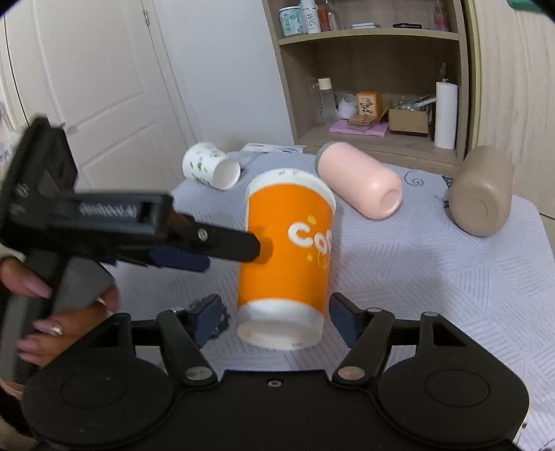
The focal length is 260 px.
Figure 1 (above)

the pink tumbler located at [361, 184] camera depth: 25 centimetres
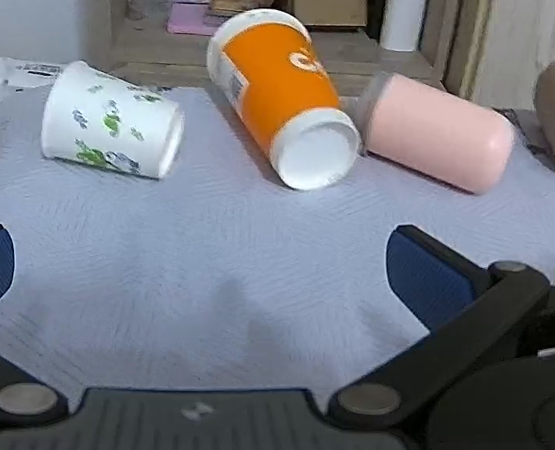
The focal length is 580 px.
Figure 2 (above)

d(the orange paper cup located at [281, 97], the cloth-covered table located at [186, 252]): 12 centimetres
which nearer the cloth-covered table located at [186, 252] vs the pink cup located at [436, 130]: The cloth-covered table
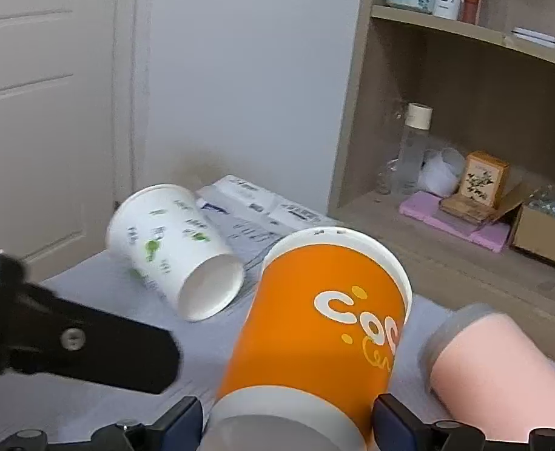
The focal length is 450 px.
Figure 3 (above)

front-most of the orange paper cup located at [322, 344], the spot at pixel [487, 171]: The orange paper cup located at [322, 344]
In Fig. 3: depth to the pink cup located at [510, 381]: 19 centimetres
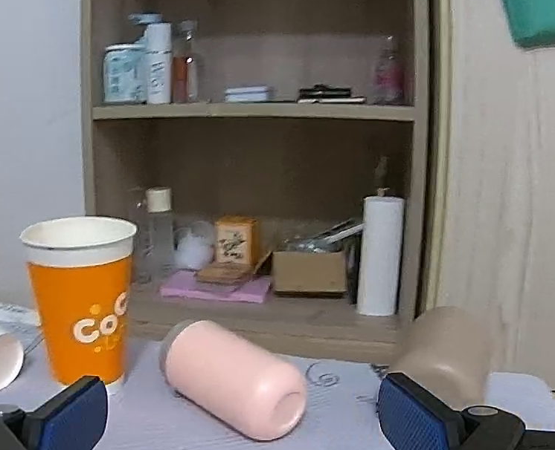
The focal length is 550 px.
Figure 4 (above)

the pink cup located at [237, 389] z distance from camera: 36 centimetres
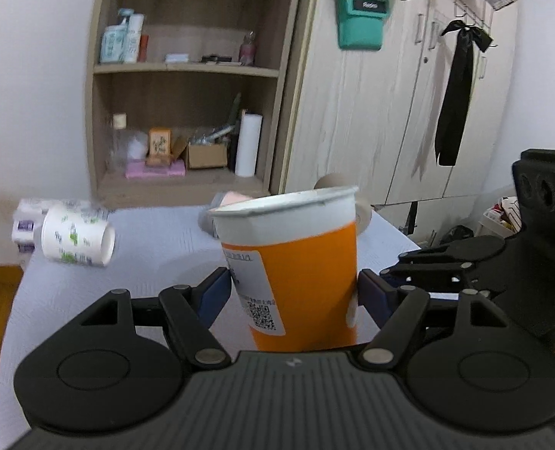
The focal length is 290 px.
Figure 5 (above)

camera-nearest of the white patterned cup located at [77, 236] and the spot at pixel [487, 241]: The spot at pixel [487, 241]
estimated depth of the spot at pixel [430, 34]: 63 centimetres
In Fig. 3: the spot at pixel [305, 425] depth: 11 centimetres
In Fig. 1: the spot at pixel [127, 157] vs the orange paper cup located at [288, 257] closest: The orange paper cup located at [288, 257]
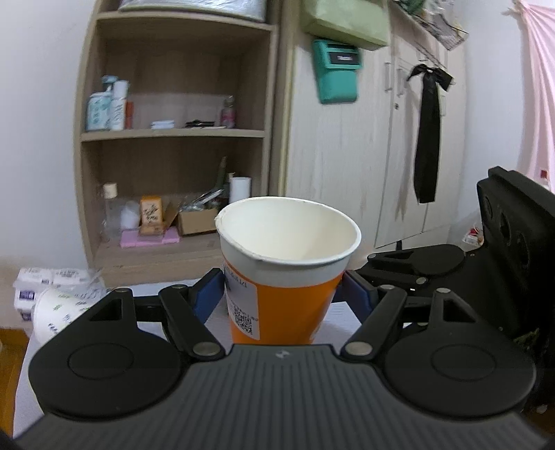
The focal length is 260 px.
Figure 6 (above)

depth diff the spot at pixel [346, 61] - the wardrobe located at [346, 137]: -12 centimetres
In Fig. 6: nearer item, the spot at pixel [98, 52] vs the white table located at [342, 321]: The white table located at [342, 321]
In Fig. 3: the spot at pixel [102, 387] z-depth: 23 centimetres
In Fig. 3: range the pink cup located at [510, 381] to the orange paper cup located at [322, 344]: 13 centimetres
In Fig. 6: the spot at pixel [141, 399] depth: 4 centimetres
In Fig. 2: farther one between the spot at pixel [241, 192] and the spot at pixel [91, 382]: The spot at pixel [241, 192]
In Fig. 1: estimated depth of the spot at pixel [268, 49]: 87 centimetres
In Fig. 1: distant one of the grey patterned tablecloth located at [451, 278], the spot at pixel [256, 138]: The spot at pixel [256, 138]
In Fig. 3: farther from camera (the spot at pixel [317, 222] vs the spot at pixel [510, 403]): The spot at pixel [317, 222]
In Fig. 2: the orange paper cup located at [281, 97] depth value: 38 centimetres
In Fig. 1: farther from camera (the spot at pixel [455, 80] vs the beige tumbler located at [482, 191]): The spot at pixel [455, 80]
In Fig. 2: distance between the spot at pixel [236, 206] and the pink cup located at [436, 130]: 15 centimetres
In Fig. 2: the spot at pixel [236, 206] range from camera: 38 centimetres
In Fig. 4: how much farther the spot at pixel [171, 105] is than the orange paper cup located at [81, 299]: 37 centimetres
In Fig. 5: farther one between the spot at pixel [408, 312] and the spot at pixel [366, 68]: The spot at pixel [366, 68]
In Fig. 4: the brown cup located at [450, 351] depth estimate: 36 centimetres
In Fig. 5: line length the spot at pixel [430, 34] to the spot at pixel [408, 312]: 92 centimetres
